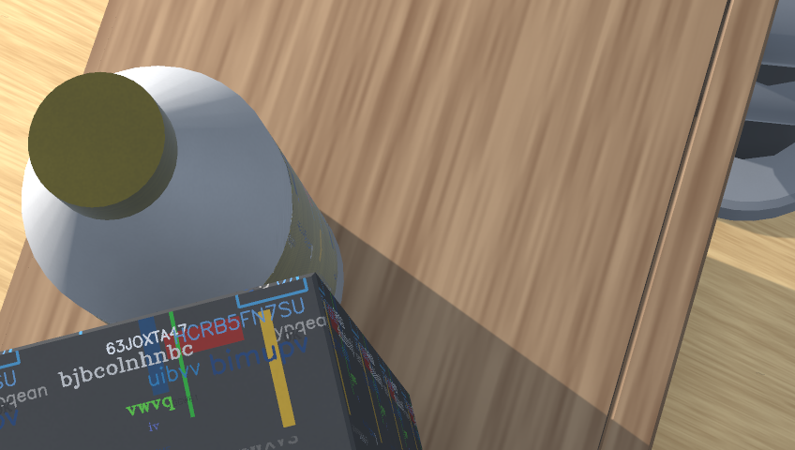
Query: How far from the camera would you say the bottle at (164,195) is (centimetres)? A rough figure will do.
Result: That's 42 cm.
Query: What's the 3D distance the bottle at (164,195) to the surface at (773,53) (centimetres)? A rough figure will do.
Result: I'd say 40 cm.
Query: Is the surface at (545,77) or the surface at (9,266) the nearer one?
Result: The surface at (545,77), by the look of it.
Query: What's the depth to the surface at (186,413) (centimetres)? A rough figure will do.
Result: Estimated at 36 cm.
